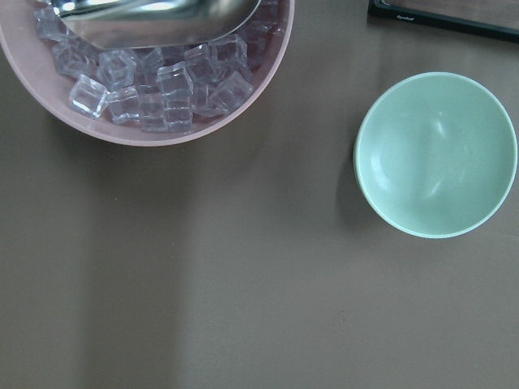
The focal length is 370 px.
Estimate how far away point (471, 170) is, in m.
0.338
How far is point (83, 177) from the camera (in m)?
0.344
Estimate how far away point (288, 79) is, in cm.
35.2
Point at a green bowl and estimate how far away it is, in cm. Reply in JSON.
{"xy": [435, 158], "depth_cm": 35.4}
